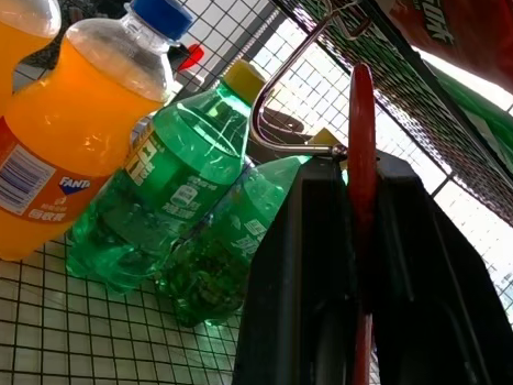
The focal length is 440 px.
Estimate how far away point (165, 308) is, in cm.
28.5
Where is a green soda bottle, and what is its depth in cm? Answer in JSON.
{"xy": [186, 160], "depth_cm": 24.1}
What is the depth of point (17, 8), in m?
0.18
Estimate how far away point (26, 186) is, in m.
0.21
